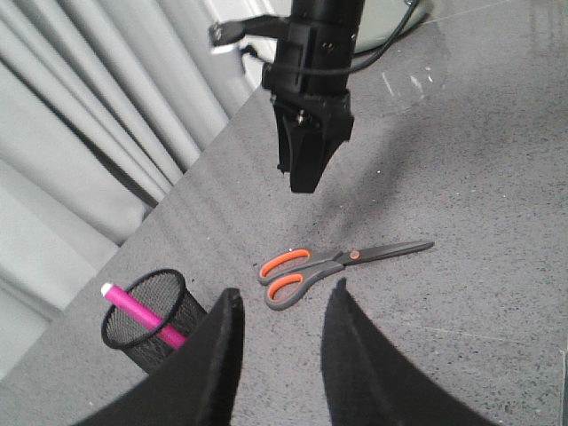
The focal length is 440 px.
Prompt: Check which of the bin at column 184, row 312 and the scissors at column 337, row 261 is farther from the camera.
Response: The scissors is farther.

Prompt: depth check: the spot at column 313, row 82 beyond the spot at column 477, row 264? True or false?
Response: False

Prompt: How do the spot at column 361, row 124 and the spot at column 436, row 153 compare, which is closer to the camera?
Response: The nearer one is the spot at column 436, row 153.

Prompt: Let me check the distance from the scissors at column 337, row 261 to the bin at column 184, row 312.
Response: Best guess: 16.9 cm.

Prompt: What's the depth to the spot at column 283, row 114?
Response: It's 37.2 cm away.

Prompt: I'm trying to figure out if the spot at column 428, row 177 or the spot at column 198, row 259 is closer to the camera. Which?
Response: Closer: the spot at column 428, row 177

Prompt: How far is the spot at column 313, row 82 to the spot at column 477, row 264?
Response: About 22.2 cm, straight-line.

